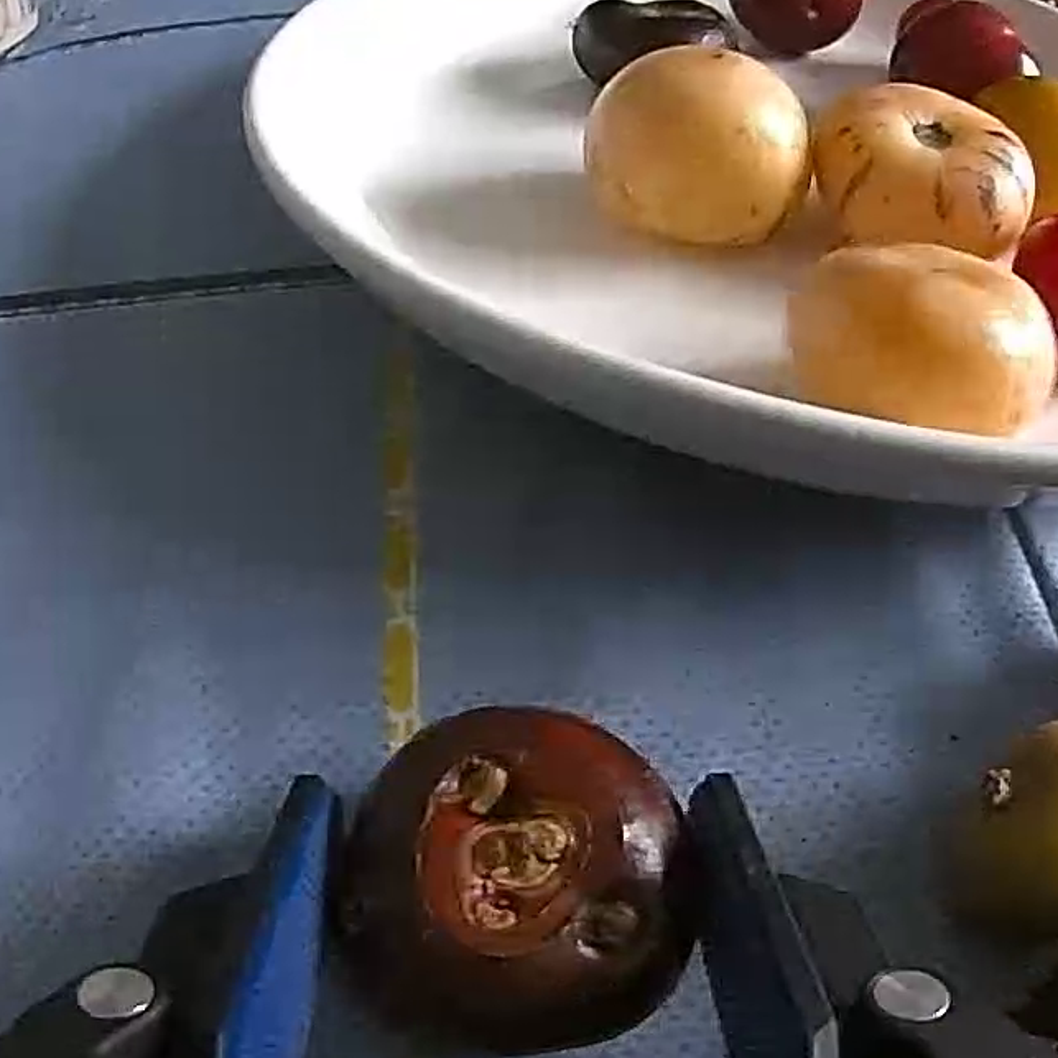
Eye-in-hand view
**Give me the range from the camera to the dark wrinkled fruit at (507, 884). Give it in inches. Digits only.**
4.1

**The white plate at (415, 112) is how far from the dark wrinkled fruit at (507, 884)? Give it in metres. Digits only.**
0.190

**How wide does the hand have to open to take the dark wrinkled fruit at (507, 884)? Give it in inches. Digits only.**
1.5

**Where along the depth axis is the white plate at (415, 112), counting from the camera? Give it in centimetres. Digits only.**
22.9

